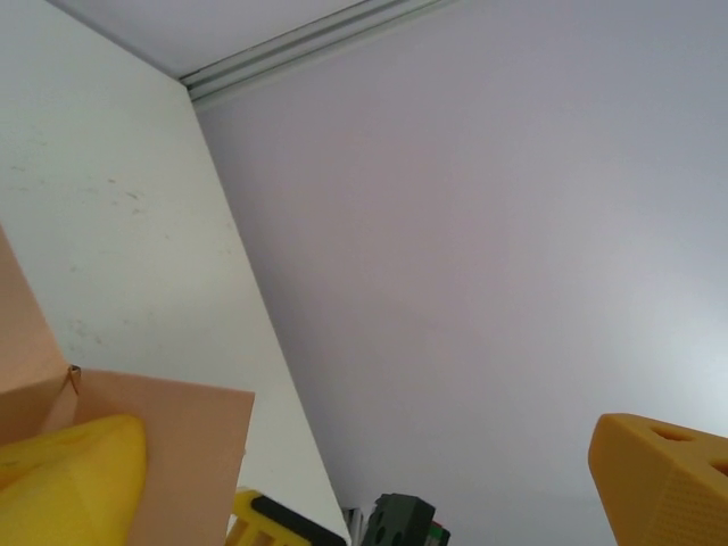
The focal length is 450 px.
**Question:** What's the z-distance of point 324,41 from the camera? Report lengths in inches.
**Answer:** Around 23.8 inches

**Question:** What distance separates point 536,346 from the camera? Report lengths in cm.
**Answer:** Around 66.6 centimeters

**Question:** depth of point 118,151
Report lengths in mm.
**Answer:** Around 410 millimeters

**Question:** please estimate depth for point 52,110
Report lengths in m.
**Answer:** Around 0.340 meters

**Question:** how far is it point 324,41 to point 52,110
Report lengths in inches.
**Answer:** Around 14.8 inches

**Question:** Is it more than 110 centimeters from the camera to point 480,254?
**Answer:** No

